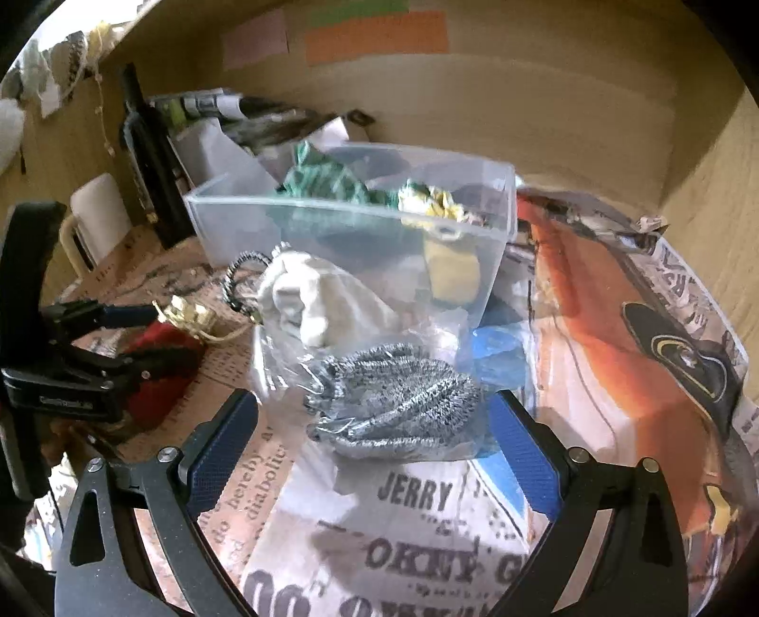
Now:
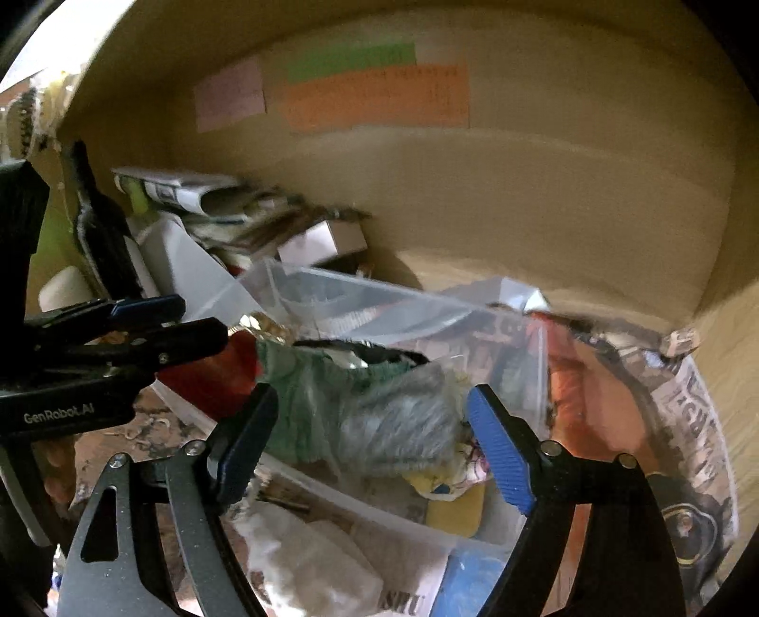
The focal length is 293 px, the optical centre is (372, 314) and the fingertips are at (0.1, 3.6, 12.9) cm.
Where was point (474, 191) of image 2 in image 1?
[456, 99]
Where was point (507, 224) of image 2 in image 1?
[483, 121]
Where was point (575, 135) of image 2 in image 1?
[532, 57]
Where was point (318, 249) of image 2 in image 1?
[333, 138]
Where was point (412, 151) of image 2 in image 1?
[406, 73]
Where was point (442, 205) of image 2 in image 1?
[431, 109]
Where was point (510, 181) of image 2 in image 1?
[483, 91]
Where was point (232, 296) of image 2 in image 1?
[258, 181]
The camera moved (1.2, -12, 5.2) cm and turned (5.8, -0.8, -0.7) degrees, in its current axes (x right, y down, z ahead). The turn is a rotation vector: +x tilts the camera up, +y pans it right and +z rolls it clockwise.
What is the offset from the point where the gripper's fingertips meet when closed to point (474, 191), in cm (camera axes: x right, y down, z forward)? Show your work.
Same point in image 1: (456, 99)
Lens distortion: too large to triangulate
Depth ≈ 25.3 cm
Right of the camera ≈ 9.9 cm
Down from the camera ≈ -11.9 cm
Offset = (right, down, depth) - fingertips = (9.9, -11.9, 25.3) - (0.1, 3.6, 12.9) = (9.8, -15.5, 12.4) cm
If I closed now, would that point be between the fingertips? no
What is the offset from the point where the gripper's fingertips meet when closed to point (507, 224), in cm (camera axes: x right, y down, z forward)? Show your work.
Same point in image 1: (483, 121)
Lens distortion: too large to triangulate
Depth ≈ 25.7 cm
Right of the camera ≈ 13.4 cm
Down from the camera ≈ -8.9 cm
Offset = (right, down, depth) - fingertips = (13.4, -8.9, 25.7) - (0.1, 3.6, 12.9) = (13.3, -12.5, 12.8) cm
If I closed now, would that point be between the fingertips? no
